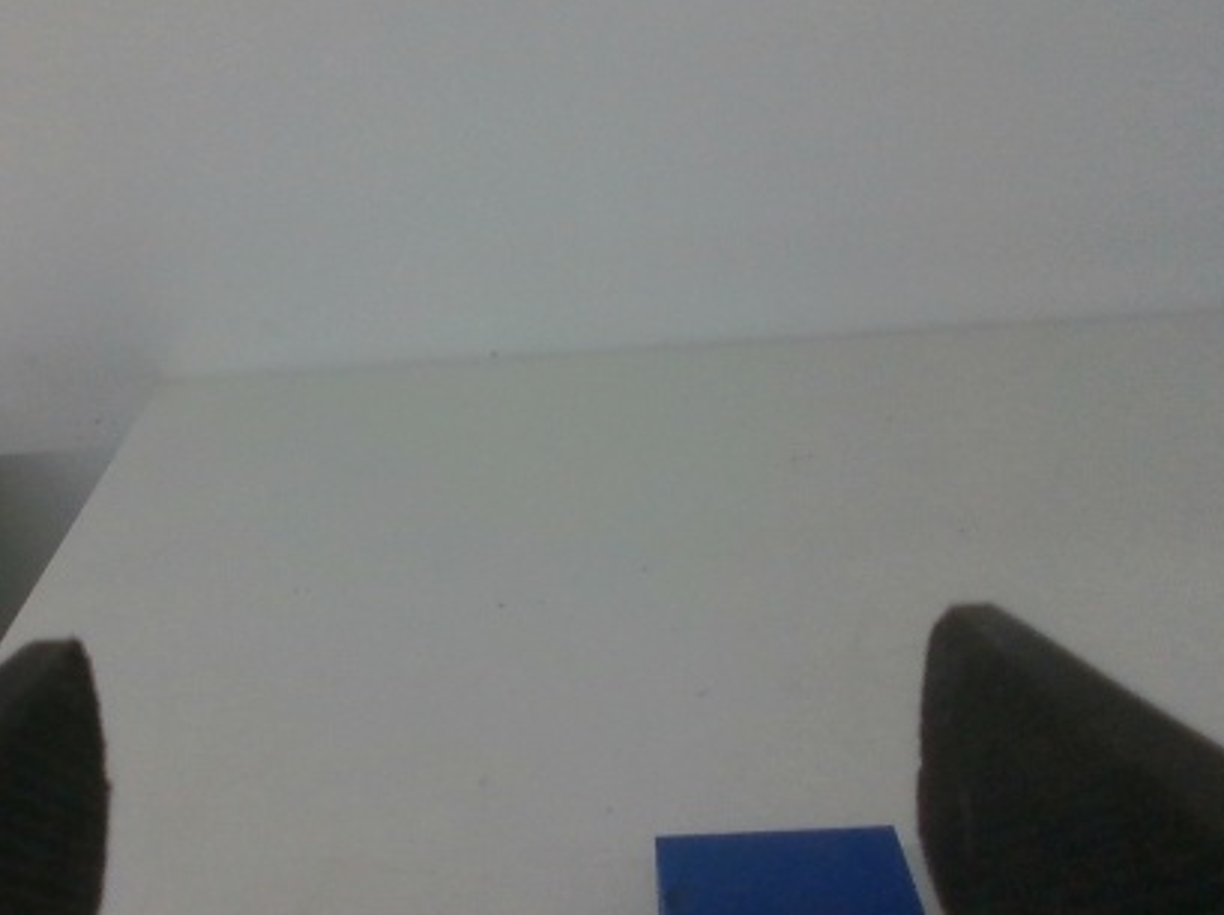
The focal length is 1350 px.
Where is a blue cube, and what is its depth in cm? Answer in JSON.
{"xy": [794, 868], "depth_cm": 27.3}
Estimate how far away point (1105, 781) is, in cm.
8.8
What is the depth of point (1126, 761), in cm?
8.7
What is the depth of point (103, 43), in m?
0.590
